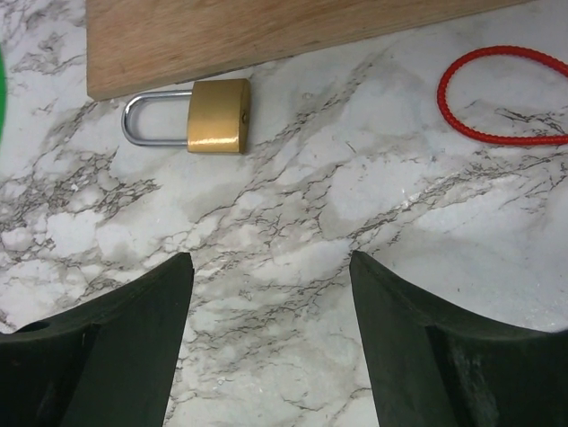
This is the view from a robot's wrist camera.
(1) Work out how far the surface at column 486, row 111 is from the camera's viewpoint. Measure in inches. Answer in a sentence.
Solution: The surface at column 486, row 111 is at a depth of 9.0 in.
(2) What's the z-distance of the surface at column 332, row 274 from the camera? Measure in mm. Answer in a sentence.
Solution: Relative to the camera, the surface at column 332, row 274 sits at a depth of 250 mm.
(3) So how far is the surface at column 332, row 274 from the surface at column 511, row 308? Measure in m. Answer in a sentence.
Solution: Between the surface at column 332, row 274 and the surface at column 511, row 308, the distance is 0.113 m.
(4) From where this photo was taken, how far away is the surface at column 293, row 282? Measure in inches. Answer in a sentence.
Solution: The camera sees the surface at column 293, row 282 at a depth of 10.1 in.
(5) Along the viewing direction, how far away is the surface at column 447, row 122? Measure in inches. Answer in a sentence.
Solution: The camera sees the surface at column 447, row 122 at a depth of 9.2 in.
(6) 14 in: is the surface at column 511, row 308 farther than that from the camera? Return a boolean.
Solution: false
